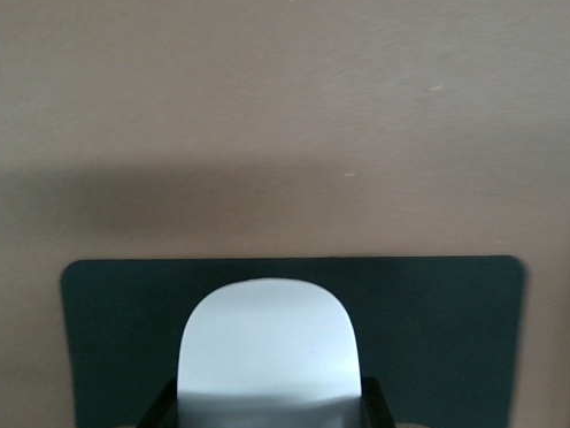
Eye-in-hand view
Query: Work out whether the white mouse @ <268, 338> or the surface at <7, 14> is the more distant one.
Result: The surface at <7, 14> is farther.
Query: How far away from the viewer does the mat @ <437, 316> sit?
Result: It's about 8.0 in away.
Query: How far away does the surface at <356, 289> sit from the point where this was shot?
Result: Its depth is about 7.9 in.
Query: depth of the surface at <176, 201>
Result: Depth: 7.6 in.
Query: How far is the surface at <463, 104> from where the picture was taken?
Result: Maybe 7.4 in.
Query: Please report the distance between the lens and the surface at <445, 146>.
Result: Around 7.5 in.
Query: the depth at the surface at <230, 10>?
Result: The surface at <230, 10> sits about 7.1 in away.
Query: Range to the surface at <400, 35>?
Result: Maybe 7.2 in.
